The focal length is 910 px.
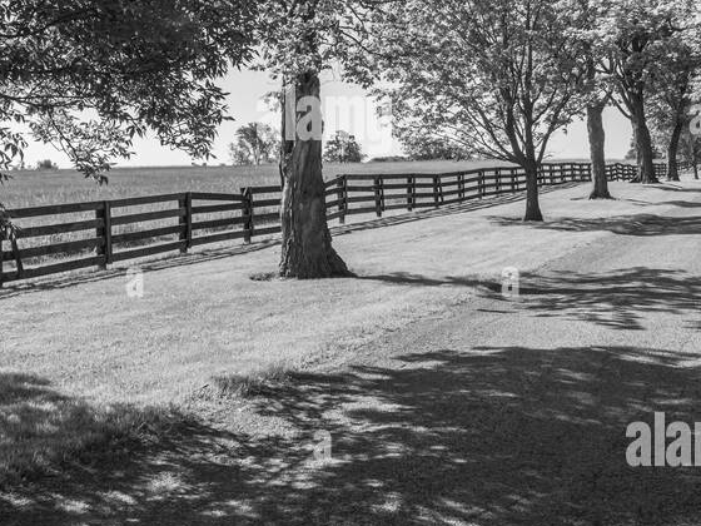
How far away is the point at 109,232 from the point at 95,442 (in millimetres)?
12568

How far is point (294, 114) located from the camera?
653 inches

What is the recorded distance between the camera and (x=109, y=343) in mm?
11252

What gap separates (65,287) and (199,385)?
789cm

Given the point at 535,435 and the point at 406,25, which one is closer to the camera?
the point at 535,435

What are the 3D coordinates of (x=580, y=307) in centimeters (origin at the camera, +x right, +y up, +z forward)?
(338, -63, 1368)

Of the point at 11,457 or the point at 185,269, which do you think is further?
the point at 185,269

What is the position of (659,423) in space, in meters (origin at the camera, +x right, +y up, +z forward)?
(2.51, -1.29, 7.68)

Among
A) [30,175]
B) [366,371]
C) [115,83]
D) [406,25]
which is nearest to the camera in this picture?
[115,83]

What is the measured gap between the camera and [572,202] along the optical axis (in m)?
39.2

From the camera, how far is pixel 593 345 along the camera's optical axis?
11.0 m

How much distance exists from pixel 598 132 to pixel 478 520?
36.2 meters

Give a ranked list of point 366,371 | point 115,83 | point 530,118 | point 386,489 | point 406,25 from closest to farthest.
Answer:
point 386,489 < point 115,83 < point 366,371 < point 406,25 < point 530,118

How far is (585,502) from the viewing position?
20.1ft

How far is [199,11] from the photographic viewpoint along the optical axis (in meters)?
7.21

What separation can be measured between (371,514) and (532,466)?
1.50 m

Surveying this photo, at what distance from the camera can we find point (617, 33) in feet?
80.4

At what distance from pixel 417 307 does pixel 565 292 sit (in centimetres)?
288

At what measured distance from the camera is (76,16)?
619 cm

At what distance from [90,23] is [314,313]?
764 centimetres

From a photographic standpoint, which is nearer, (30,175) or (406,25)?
(406,25)

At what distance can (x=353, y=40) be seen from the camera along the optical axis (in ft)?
50.3

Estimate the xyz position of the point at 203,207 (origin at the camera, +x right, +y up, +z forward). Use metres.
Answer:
(-3.81, 1.46, 23.44)
